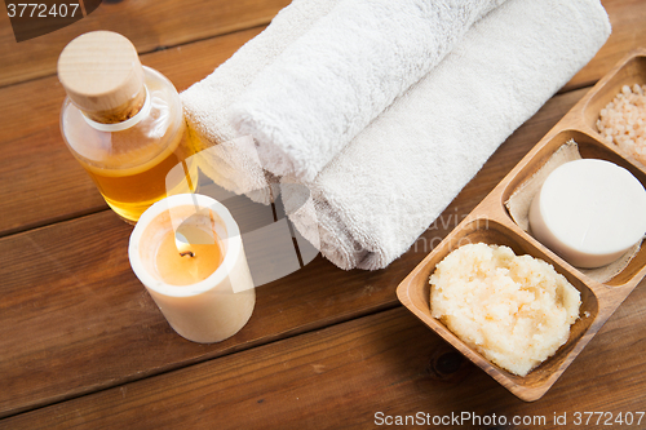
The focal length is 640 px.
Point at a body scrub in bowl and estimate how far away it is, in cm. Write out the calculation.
Location: (504, 305)
Endpoints: (434, 271), (569, 335)
Span in the image = √((569 - 434)² + (335 - 271)²) = 149 px
True span ≈ 8.3 cm
Depth = focal length · true span / span in the image = 640 · 8.3 / 149 = 35.7 cm
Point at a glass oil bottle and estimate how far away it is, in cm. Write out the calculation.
Location: (123, 124)
Endpoints: (84, 34), (158, 199)
Span in the image = √((158 - 84)² + (199 - 34)²) = 181 px
True span ≈ 9.7 cm
Depth = focal length · true span / span in the image = 640 · 9.7 / 181 = 34.3 cm
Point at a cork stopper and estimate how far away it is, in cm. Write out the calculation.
Location: (102, 76)
Endpoints: (78, 38), (129, 116)
Span in the image = √((129 - 78)² + (116 - 38)²) = 93 px
True span ≈ 4.6 cm
Depth = focal length · true span / span in the image = 640 · 4.6 / 93 = 31.7 cm
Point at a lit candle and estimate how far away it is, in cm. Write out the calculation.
Location: (194, 266)
Endpoints: (163, 200), (228, 337)
Span in the image = √((228 - 163)² + (337 - 200)²) = 152 px
True span ≈ 8.3 cm
Depth = focal length · true span / span in the image = 640 · 8.3 / 152 = 34.9 cm
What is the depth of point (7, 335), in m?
0.40
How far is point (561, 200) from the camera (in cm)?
38.7
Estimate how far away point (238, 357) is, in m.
0.39
